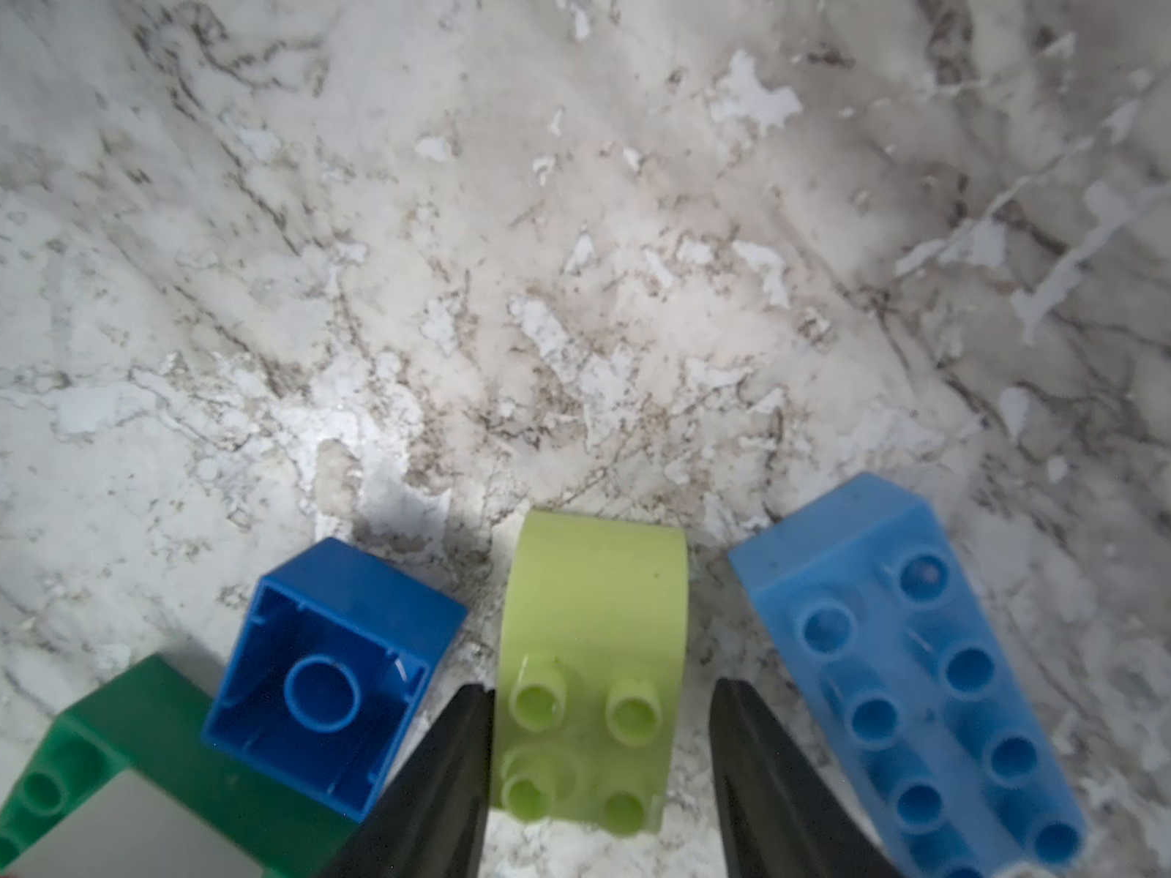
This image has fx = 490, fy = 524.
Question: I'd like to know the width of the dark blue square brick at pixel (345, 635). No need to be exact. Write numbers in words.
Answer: three centimetres

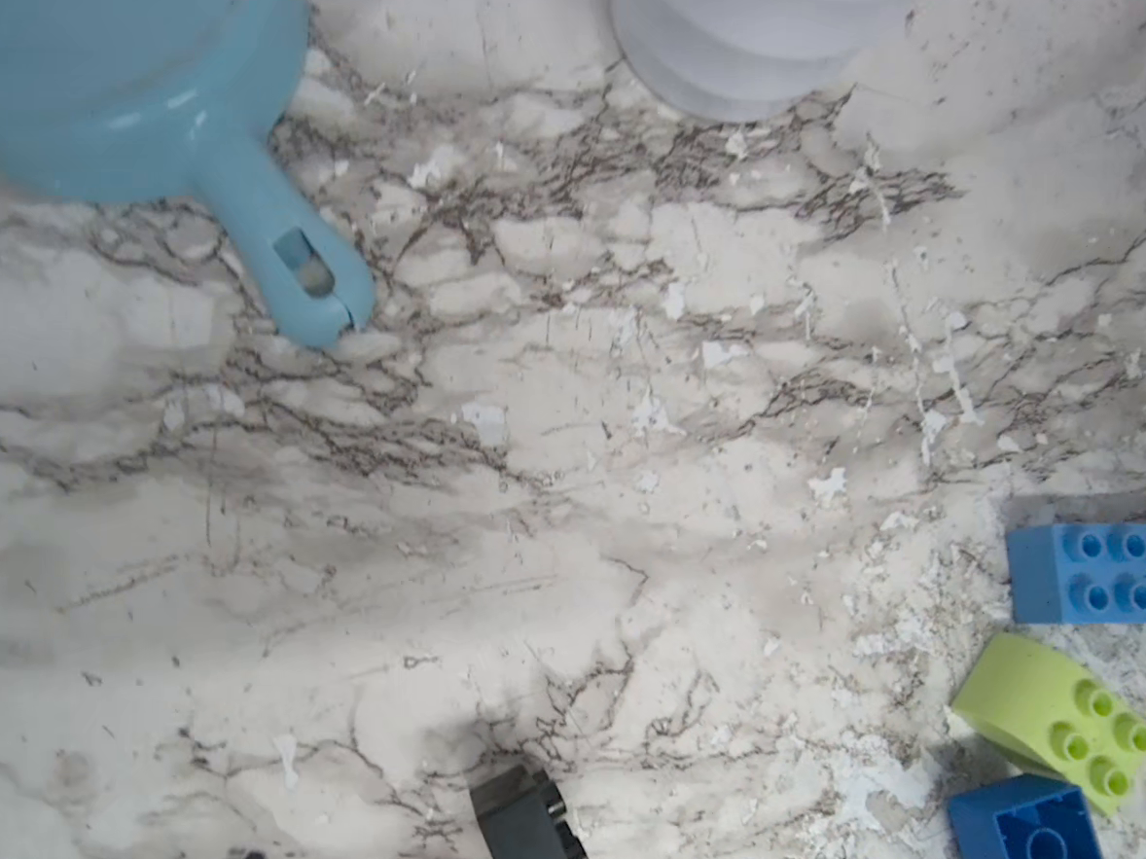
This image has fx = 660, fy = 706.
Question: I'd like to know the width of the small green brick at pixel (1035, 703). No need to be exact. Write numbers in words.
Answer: four centimetres

